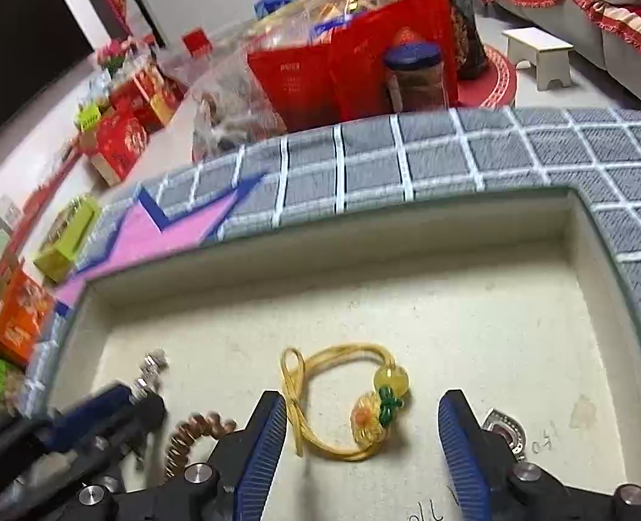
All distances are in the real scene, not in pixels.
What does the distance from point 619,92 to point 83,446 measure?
1683 mm

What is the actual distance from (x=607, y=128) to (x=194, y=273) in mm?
290

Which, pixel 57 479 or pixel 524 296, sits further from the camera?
pixel 524 296

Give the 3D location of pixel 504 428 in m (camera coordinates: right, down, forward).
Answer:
(0.066, 0.060, 0.115)

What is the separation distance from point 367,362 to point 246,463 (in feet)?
0.274

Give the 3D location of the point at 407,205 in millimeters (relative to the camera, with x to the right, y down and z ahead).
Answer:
(38, -24, 162)

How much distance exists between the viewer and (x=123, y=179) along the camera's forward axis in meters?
1.898

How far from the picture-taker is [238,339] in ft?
0.607

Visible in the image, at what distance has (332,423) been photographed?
0.463 feet

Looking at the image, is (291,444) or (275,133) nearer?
(291,444)

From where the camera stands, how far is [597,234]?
12.2 centimetres

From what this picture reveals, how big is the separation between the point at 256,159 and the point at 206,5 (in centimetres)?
460.2

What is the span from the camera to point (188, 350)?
193mm

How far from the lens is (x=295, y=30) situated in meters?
0.657

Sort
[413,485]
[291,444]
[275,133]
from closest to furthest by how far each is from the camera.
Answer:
[413,485], [291,444], [275,133]

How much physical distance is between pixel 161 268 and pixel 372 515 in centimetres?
16.6

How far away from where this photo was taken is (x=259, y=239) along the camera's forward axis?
0.599ft

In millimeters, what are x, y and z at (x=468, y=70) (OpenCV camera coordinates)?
(290, -402, 665)

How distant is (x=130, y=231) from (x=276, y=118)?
42.3cm

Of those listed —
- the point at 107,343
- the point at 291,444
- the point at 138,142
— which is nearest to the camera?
the point at 291,444

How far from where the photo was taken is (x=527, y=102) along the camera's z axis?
117.5 centimetres

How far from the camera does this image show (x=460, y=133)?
23.9cm

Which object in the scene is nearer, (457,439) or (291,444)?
(457,439)
